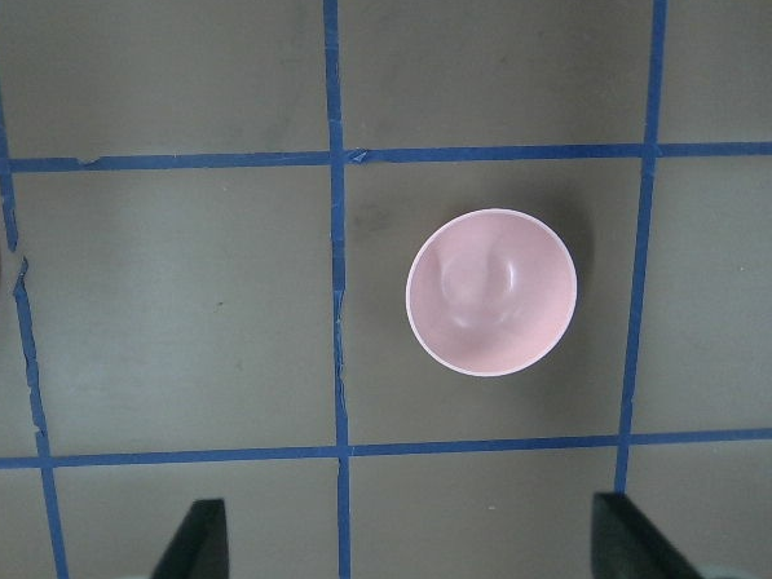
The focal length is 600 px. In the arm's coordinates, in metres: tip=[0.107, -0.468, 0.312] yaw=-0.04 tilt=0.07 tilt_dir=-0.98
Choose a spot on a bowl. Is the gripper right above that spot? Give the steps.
Bowl: at (492, 282)
Going straight down, the gripper lands at: (363, 305)
Error right in the image ≈ 0.099 m
Error up in the image ≈ 0.016 m
Image right, in the arm's axes = (cos(yaw), sin(yaw)) = (cos(-0.04), sin(-0.04)) = (0.999, -0.040)
Image up, in the arm's axes = (-sin(yaw), cos(yaw)) = (0.040, 0.999)
Move = error right * image right + error up * image up = 0.099 * (0.999, -0.040) + 0.016 * (0.040, 0.999) = (0.100, 0.012) m
Goal = tip + move = (0.107, -0.468) + (0.100, 0.012) = (0.207, -0.456) m
Length of the move = sqrt(0.100^2 + 0.012^2) = 0.101 m
Lined up (within 0.02 m)? 0.101 >= 0.02, so no
